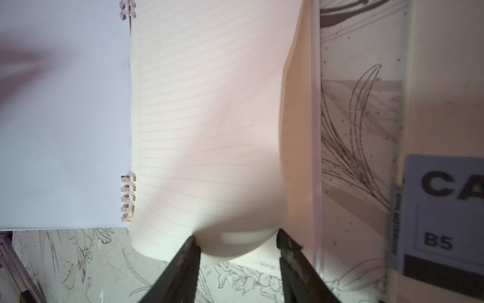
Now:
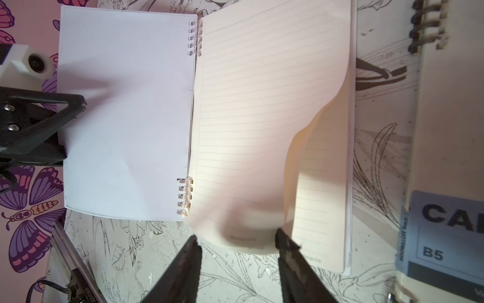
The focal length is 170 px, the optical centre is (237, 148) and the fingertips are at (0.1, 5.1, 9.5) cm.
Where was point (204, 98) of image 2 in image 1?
[142, 71]
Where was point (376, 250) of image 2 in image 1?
[360, 242]
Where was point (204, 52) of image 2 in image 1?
[139, 12]
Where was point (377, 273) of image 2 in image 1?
[363, 273]
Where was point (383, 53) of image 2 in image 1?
out of view
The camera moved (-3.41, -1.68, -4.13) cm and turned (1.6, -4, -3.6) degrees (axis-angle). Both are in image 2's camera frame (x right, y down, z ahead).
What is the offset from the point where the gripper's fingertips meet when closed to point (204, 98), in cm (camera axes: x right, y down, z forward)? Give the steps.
Same point in image 1: (142, 71)
Lens distortion: small
Corrected for the turn = (142, 71) rotated by (-1.6, 4, 3.6) degrees = (163, 74)
Disparity in x = 163 − 204 = -41 px
Pixels from centre = 163 − 237 = -74 px
Depth = (focal length × move right − pixels from centre × move ahead) / disparity = (170 × (-3.41) − (-74) × (-4.13)) / (-41) = (-579.7 − 305.62) / (-41) = -885.32 / (-41) = 21.6 cm
Right of the camera ≈ -4.3 cm
Down from the camera ≈ -6.0 cm
Offset = (right, down, depth) − fingertips = (-4.3, -6.0, 21.6) − (0.1, 5.1, 9.5) = (-4.4, -11.1, 12.1) cm
Would closing now pinch that exact spot? no
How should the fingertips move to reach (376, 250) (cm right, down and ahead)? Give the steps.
Same point in image 1: (360, 242)
Lens distortion: small, but non-square pixels can throw off triangulation
Depth ≈ 13.0 cm
Right of the camera ≈ 10.6 cm
Down from the camera ≈ 7.3 cm
Offset = (right, down, depth) − fingertips = (10.6, 7.3, 13.0) − (0.1, 5.1, 9.5) = (10.5, 2.2, 3.5) cm
Would closing now pinch that exact spot? no
